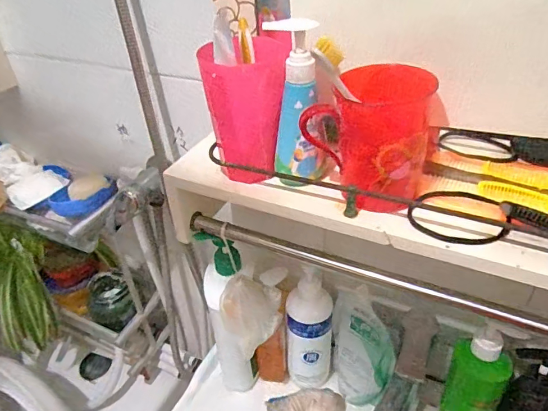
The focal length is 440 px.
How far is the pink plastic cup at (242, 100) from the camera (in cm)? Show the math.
Endpoints: (253, 37), (270, 170)
Physical size ~ 13.2 cm
Size in the image = sqrt((270 - 253)**2 + (170 - 37)**2) = 134 px
Depth = focal length * physical size / size in the image = 440 * 13.2 / 134 = 43.3 cm
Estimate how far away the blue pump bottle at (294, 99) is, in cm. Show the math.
Endpoints: (291, 17), (299, 177)
Physical size ~ 14.6 cm
Size in the image = sqrt((299 - 291)**2 + (177 - 17)**2) = 160 px
Depth = focal length * physical size / size in the image = 440 * 14.6 / 160 = 40.1 cm
